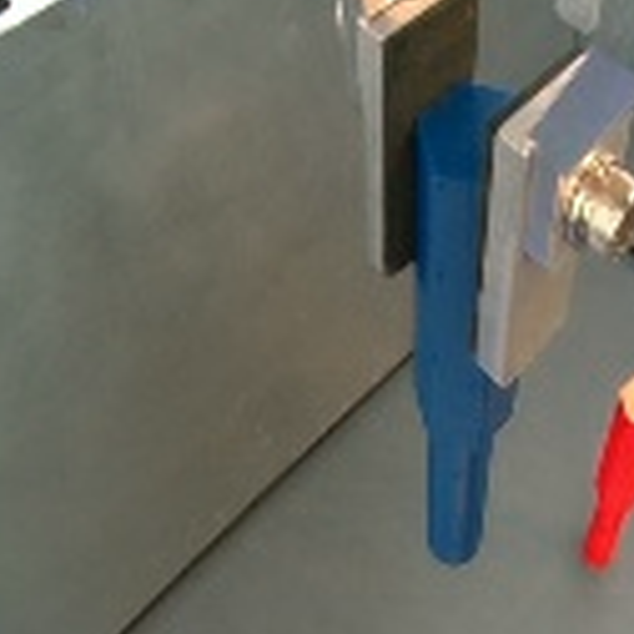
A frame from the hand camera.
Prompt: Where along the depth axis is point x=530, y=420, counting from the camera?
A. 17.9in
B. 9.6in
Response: A

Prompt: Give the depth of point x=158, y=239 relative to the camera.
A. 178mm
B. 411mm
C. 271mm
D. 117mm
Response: B

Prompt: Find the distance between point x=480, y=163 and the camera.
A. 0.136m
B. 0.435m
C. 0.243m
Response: A

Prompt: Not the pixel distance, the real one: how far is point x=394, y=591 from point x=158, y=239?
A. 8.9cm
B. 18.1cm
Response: B

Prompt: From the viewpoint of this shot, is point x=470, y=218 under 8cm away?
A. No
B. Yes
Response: A

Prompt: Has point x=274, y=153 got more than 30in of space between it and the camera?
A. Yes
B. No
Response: B

